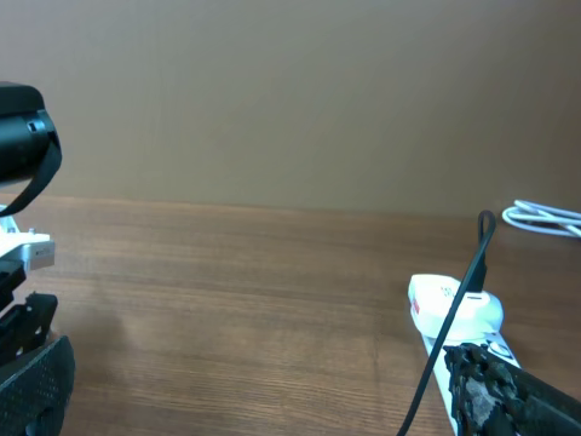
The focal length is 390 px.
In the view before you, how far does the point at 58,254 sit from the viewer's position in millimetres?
479

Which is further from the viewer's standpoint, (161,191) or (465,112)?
(161,191)

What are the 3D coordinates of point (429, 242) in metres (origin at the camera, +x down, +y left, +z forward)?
(0.034, -0.192, 0.559)

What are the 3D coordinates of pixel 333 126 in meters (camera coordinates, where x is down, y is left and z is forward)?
(-0.136, -0.063, 0.588)

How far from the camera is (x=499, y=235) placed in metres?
0.590

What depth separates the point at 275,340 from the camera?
14.41 inches

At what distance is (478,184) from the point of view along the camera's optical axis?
0.621 meters

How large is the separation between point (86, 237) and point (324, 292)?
33.3cm

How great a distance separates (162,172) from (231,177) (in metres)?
0.114

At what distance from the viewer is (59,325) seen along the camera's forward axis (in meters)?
0.365

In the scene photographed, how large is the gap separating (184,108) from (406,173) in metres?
0.352

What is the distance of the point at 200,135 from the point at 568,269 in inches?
20.93

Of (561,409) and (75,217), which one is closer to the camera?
(561,409)

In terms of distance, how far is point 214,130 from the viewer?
595 mm

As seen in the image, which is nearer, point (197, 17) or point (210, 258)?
point (210, 258)

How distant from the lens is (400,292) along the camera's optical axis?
44.7cm

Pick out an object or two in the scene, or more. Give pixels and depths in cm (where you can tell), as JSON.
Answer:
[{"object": "socket", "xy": [435, 303], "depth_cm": 34.6}, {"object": "black cable", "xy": [442, 337]}]

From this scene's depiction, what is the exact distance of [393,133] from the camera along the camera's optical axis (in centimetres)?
59.0
